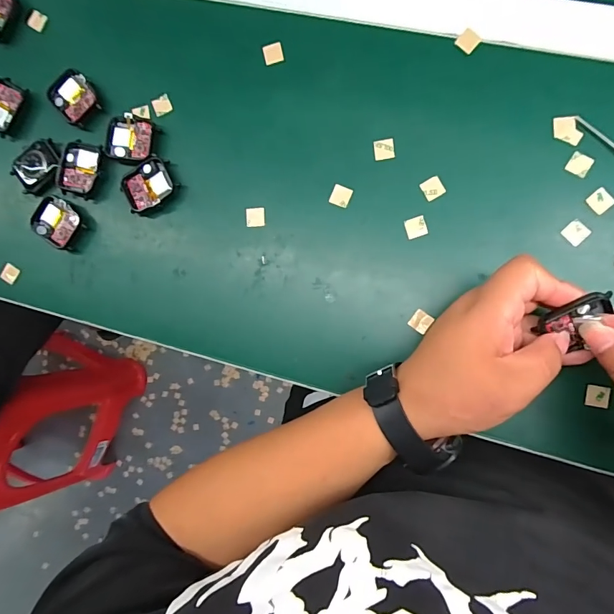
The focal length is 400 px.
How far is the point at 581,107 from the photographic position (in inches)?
11.80

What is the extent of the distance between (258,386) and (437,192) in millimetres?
846

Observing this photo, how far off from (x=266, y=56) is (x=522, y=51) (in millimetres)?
204

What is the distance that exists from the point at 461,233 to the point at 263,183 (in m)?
0.168

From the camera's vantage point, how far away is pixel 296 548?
21.4cm

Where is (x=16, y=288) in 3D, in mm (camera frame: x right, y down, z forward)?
(-262, -16, 374)

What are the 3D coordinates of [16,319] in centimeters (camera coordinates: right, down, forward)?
(-44.0, 2.1, 62.8)

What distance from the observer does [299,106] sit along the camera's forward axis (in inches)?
13.44

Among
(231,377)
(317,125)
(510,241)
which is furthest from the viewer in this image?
(231,377)

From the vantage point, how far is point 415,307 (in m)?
0.313

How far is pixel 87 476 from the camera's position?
101.8cm

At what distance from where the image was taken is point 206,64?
14.11 inches

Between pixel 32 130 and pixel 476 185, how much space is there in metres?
0.393

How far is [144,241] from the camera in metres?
0.361

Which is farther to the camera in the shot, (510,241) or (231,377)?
(231,377)

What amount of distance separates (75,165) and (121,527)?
30.2cm

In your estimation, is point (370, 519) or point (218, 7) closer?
point (370, 519)

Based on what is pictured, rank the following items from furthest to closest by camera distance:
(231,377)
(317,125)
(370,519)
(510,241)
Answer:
(231,377) → (317,125) → (510,241) → (370,519)

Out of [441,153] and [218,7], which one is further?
[218,7]

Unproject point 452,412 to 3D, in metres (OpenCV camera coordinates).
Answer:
(0.087, 0.063, 0.232)

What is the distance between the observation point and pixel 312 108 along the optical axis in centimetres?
34.0

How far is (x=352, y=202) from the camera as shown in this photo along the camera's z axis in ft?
1.072

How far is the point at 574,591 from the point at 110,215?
43.2cm
